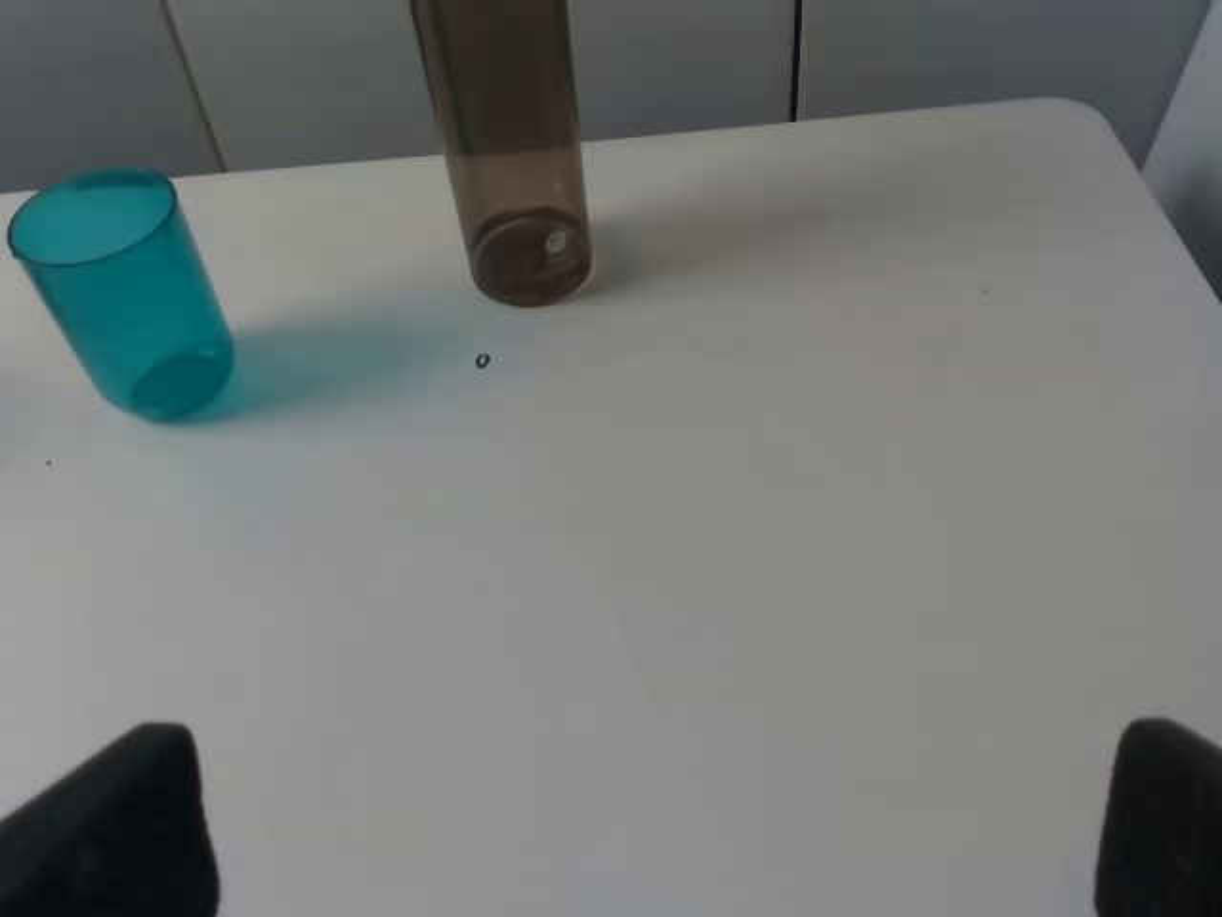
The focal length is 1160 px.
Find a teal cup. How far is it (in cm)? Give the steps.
Location: (128, 291)
Endpoints: (77, 179), (170, 421)
Apparent size = √((170 − 77)² + (421 − 179)²) = 259 px
Real size ≈ 9.2 cm
Distance from the camera = focal length × real size / apparent size = 1160 × 9.2 / 259 = 41.2 cm
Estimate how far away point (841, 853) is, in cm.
31.3
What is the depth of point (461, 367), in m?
0.456
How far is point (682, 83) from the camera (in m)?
0.672
